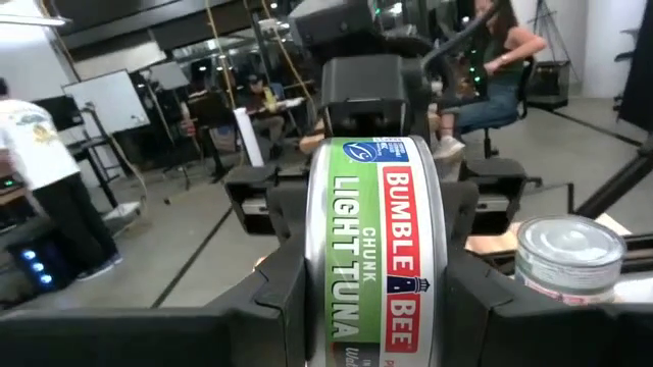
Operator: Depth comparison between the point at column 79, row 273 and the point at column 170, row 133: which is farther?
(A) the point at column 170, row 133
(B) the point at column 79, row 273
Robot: (A)
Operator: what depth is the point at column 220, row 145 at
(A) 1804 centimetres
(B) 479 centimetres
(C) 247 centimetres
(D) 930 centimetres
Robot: (B)
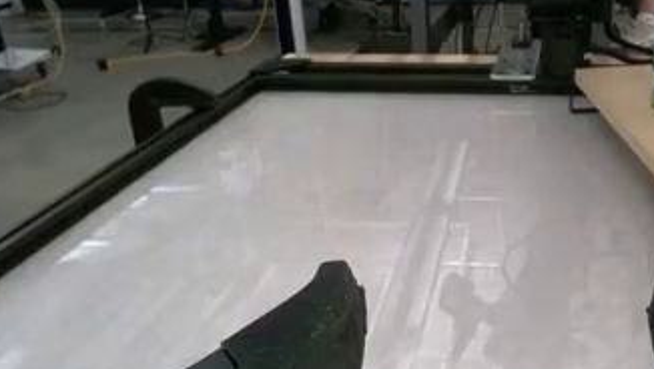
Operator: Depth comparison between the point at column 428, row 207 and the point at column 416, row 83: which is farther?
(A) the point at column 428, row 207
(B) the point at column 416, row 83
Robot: (B)
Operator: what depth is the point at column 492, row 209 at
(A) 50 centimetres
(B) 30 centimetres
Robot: (A)
